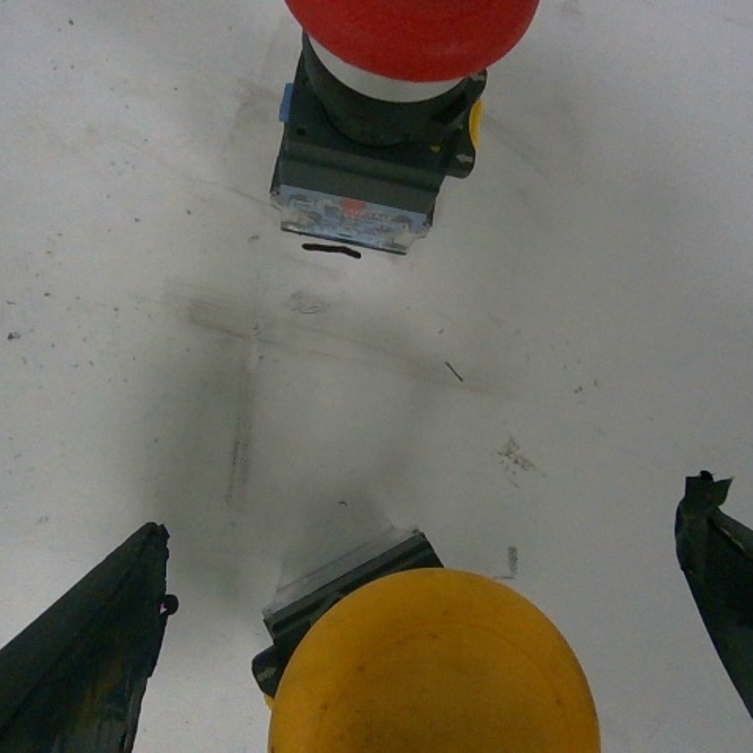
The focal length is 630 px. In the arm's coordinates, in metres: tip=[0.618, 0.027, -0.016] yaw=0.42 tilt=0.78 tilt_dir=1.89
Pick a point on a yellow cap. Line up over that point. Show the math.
Yellow cap: at (433, 669)
Going straight down, the gripper lands at: (359, 530)
Offset right in the picture: about -0.001 m
Offset up in the picture: about -0.016 m
Picture right, in the arm's axes = (cos(yaw), sin(yaw)) = (cos(0.42), sin(0.42)) = (0.913, 0.408)
Picture up, in the arm's axes = (-sin(yaw), cos(yaw)) = (-0.408, 0.913)
Move = offset right * picture right + offset up * picture up = -0.001 * (0.913, 0.408) + (-0.016) * (-0.408, 0.913) = (0.006, -0.015) m
New position = tip + move = (0.618, 0.027) + (0.006, -0.015) = (0.624, 0.012) m
Distance to move = sqrt(0.006^2 + (-0.015)^2) = 0.016 m
Already lined up (within 0.02 m)? 0.016 < 0.02, so yes
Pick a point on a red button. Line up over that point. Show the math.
Red button: at (386, 109)
Going straight down, the gripper lands at: (359, 530)
Offset right in the picture: about -0.004 m
Offset up in the picture: about 0.065 m
Picture right, in the arm's axes = (cos(yaw), sin(yaw)) = (cos(0.42), sin(0.42)) = (0.913, 0.408)
Picture up, in the arm's axes = (-sin(yaw), cos(yaw)) = (-0.408, 0.913)
Move = offset right * picture right + offset up * picture up = -0.004 * (0.913, 0.408) + 0.065 * (-0.408, 0.913) = (-0.030, 0.058) m
New position = tip + move = (0.618, 0.027) + (-0.030, 0.058) = (0.588, 0.085) m
Distance to move = sqrt((-0.030)^2 + 0.058^2) = 0.065 m
Already lined up (within 0.02 m)? 0.065 >= 0.02, so no
